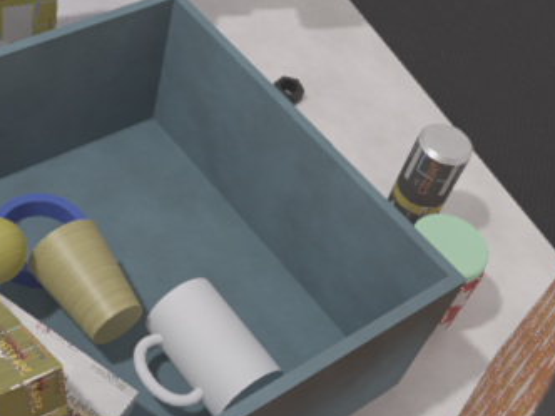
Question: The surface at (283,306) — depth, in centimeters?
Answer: 92.1 cm

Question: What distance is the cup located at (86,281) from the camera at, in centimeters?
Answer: 78.6 cm

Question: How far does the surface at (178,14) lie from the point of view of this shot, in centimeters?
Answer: 92.5 cm

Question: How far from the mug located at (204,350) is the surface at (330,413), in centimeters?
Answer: 11.8 cm

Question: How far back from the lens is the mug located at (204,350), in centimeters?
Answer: 79.6 cm

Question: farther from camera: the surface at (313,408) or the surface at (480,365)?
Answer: The surface at (480,365)

